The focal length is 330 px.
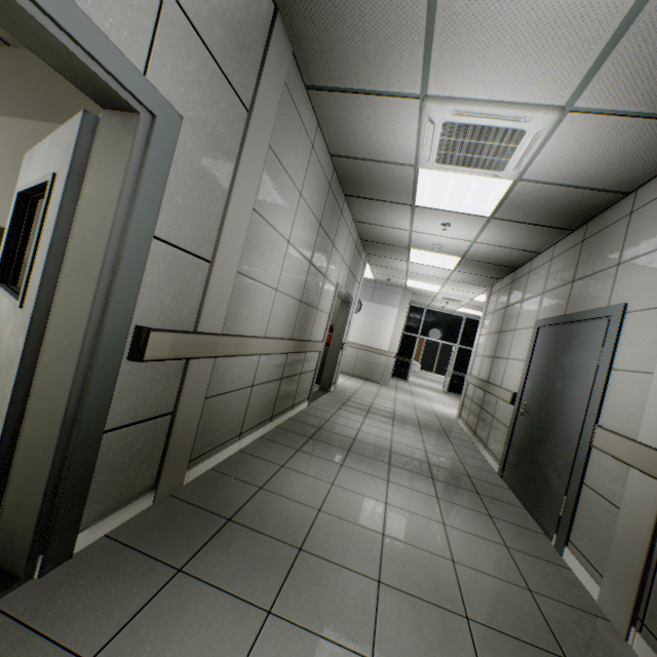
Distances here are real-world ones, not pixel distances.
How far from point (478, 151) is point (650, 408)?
2377mm

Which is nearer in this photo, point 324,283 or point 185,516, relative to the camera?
point 185,516

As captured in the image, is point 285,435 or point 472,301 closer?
point 285,435

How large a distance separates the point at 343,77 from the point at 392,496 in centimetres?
359

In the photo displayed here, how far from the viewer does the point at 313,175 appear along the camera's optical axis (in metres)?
3.44

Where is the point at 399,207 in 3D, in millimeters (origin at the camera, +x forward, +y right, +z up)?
(4672, 1015, 1715)

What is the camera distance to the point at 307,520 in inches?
92.7

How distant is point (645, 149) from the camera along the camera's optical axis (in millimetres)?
2506

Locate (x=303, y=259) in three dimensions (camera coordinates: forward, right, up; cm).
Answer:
(375, -29, 79)

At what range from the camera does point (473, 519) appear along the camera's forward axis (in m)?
3.01

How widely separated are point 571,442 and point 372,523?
2.01 meters

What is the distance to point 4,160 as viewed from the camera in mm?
3162

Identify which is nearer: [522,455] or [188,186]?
[188,186]

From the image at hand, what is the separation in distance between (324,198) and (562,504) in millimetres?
3927

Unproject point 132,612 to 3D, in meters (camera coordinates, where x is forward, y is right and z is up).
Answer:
(1.40, -0.83, -1.21)

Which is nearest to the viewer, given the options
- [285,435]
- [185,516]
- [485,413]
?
[185,516]

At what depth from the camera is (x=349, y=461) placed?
12.0 ft

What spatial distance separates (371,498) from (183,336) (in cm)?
216

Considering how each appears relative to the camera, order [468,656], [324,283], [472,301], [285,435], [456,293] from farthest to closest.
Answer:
1. [472,301]
2. [456,293]
3. [324,283]
4. [285,435]
5. [468,656]

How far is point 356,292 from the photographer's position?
25.7 ft

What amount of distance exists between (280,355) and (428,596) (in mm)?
2538

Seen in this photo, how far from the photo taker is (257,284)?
2812mm

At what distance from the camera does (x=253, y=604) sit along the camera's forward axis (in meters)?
1.58
